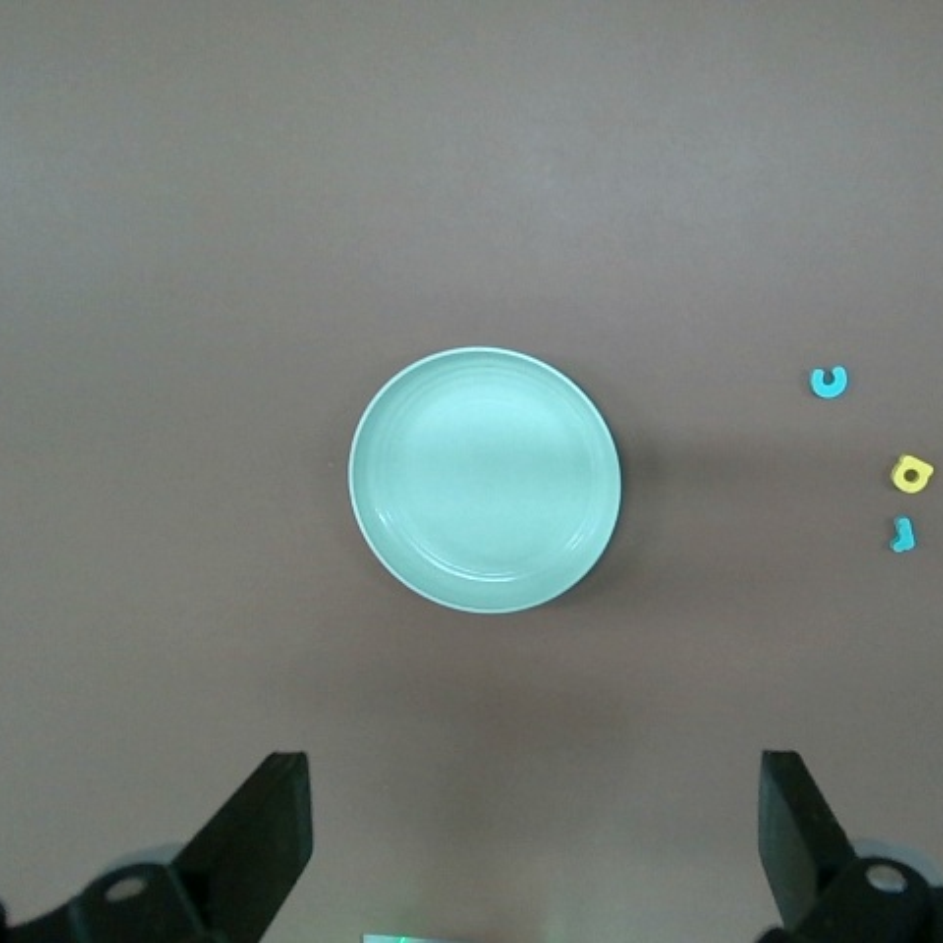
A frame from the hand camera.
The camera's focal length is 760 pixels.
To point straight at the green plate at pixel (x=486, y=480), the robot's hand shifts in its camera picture up.
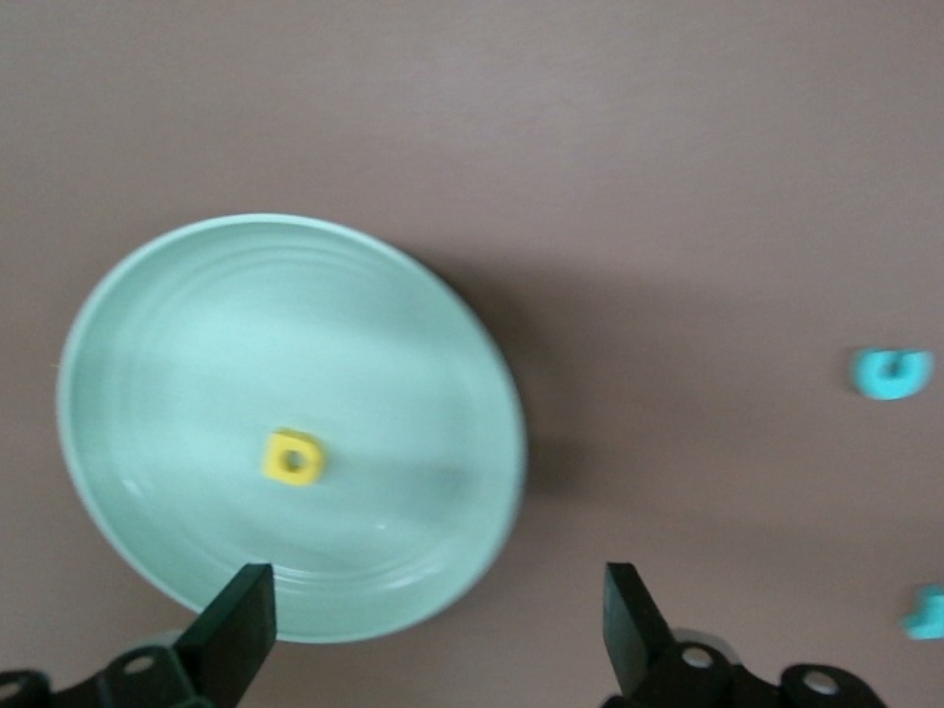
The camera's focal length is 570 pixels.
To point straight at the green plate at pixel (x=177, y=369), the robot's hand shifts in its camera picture up.
